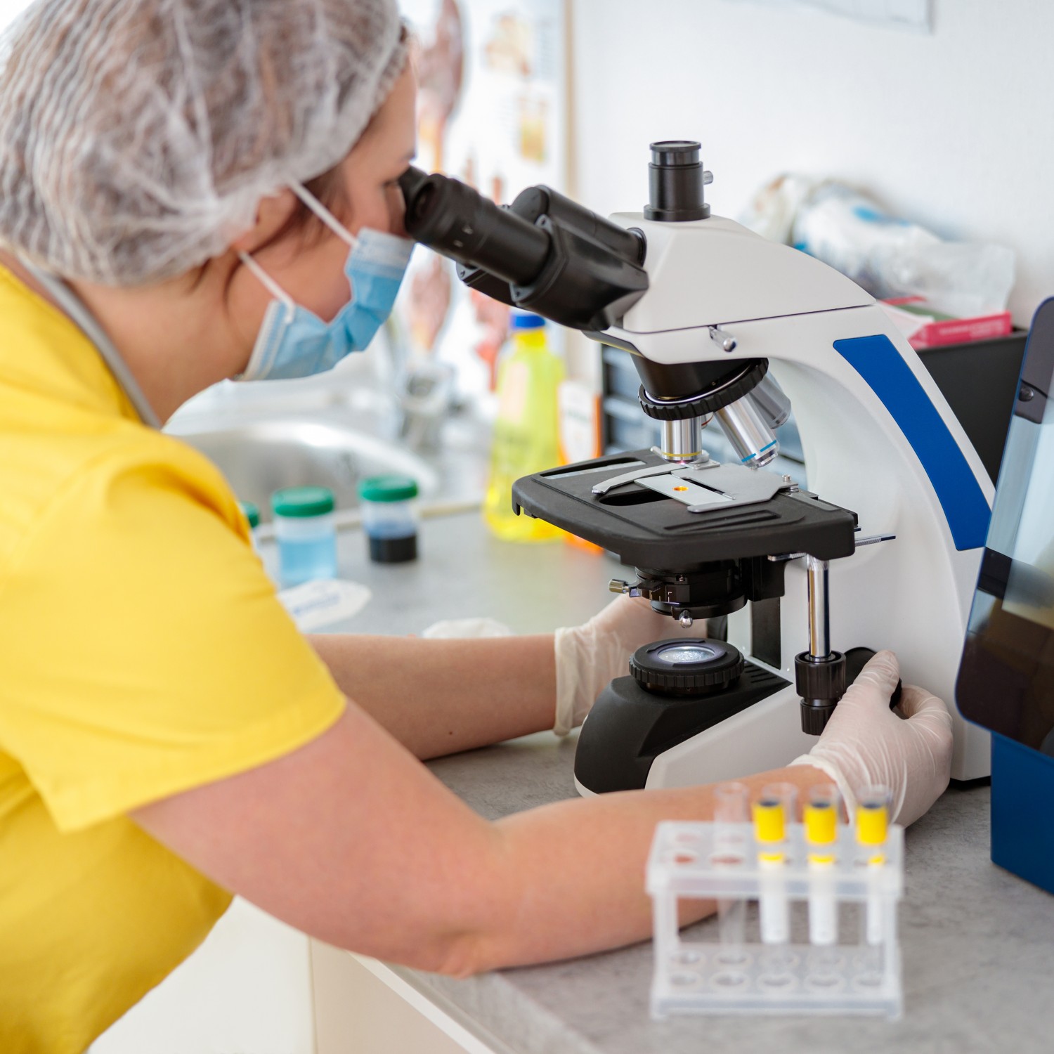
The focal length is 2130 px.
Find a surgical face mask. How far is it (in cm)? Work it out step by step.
Position in the image: (349, 326)
Opposite edges: (261, 379), (393, 235)
Size in pixels = √((393 - 261)² + (379 - 235)²) = 195 px
True size ≈ 10.5 cm
Depth = focal length · true size / size in pixels = 2130 · 10.5 / 195 = 114.7 cm
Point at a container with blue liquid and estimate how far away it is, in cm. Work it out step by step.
Position in the image: (305, 535)
Opposite edges: (303, 487), (307, 581)
Size in pixels = √((307 - 303)² + (581 - 487)²) = 94 px
True size ≈ 7.8 cm
Depth = focal length · true size / size in pixels = 2130 · 7.8 / 94 = 176.7 cm
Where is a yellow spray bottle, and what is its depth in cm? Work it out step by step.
Position in the image: (523, 428)
Opposite edges: (512, 539), (533, 316)
Size in pixels = √((533 - 512)² + (539 - 316)²) = 224 px
True size ≈ 20.5 cm
Depth = focal length · true size / size in pixels = 2130 · 20.5 / 224 = 194.9 cm
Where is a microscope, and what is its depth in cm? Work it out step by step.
Position in the image: (738, 516)
Opposite edges: (548, 189), (959, 779)
Size in pixels = √((959 - 548)² + (779 - 189)²) = 719 px
True size ≈ 41.1 cm
Depth = focal length · true size / size in pixels = 2130 · 41.1 / 719 = 121.8 cm
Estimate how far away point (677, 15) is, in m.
1.867
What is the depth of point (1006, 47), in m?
1.499
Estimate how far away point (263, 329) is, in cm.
113.3
